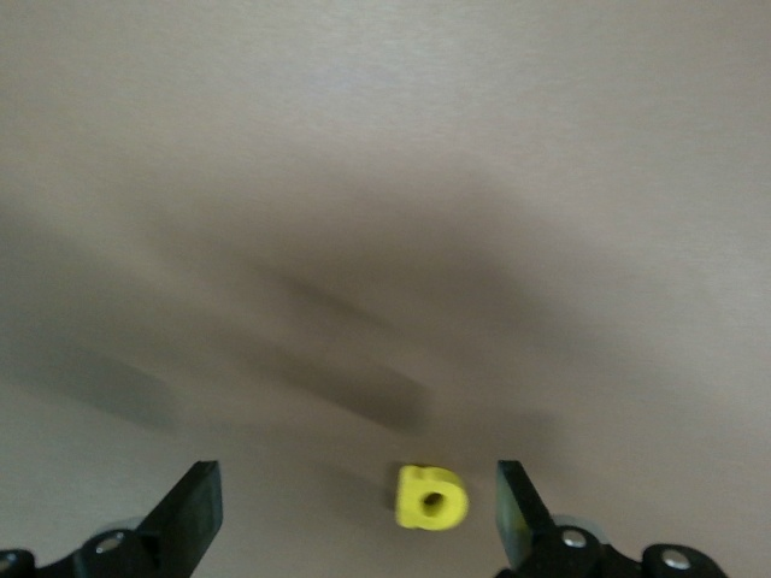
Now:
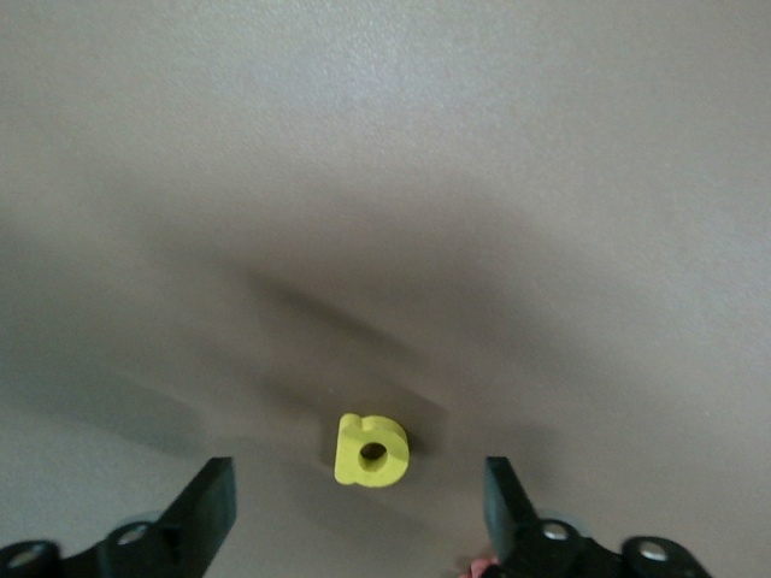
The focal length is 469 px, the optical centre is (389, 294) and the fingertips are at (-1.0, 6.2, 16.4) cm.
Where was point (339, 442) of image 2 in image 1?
[400, 490]
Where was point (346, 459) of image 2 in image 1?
[408, 505]
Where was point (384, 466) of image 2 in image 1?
[442, 512]
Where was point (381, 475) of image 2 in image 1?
[439, 519]
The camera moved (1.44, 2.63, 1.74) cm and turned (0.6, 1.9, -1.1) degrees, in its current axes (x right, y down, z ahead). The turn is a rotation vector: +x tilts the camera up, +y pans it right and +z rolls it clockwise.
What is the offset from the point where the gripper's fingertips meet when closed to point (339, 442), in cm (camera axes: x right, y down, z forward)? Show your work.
Same point in image 1: (400, 490)
Lens distortion: small
Without the rotation = (400, 490) rotated by (-0.6, -1.9, 1.1) degrees = (381, 496)
Parallax in y = 496 − 442 = 54 px
Pixels from centre = 496 − 294 = 202 px
Depth = (focal length × move down − pixels from centre × move ahead) ÷ parallax = (469 × 2.63 − 202 × 1.74) ÷ 54 = (1233.47 − 351.48) ÷ 54 = 881.99 ÷ 54 = 16.3 cm
Right of the camera = (x − centre x) × depth ÷ focal length = (339 − 389) × 16.3 ÷ 469 = -1.7 cm
Down from the camera = (y − centre y) × depth ÷ focal length = (442 − 294) × 16.3 ÷ 469 = 5.1 cm
From the fingertips = (right, down, depth) − fingertips = (-1.7, 5.1, 16.3) − (-1.0, 6.2, 16.4) = (-0.7, -1.1, -0.1) cm
If I closed now, would that point be between the fingertips? maybe
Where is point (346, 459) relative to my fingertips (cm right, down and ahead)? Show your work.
Same point in image 1: (408, 505)
Lens distortion: small
Without the rotation = (408, 505) rotated by (-0.6, -1.9, 1.1) degrees = (388, 511)
Parallax in y = 511 − 459 = 52 px
Pixels from centre = 511 − 294 = 217 px
Depth = (focal length × move down − pixels from centre × move ahead) ÷ parallax = (469 × 2.63 − 217 × 1.74) ÷ 52 = (1233.47 − 377.58) ÷ 52 = 855.89 ÷ 52 = 16.5 cm
Right of the camera = (x − centre x) × depth ÷ focal length = (346 − 389) × 16.5 ÷ 469 = -1.5 cm
Down from the camera = (y − centre y) × depth ÷ focal length = (459 − 294) × 16.5 ÷ 469 = 5.8 cm
From the fingertips = (right, down, depth) − fingertips = (-1.5, 5.8, 16.5) − (-1.0, 6.2, 16.4) = (-0.5, -0.4, 0.1) cm
If I closed now, would that point be between the fingertips? yes
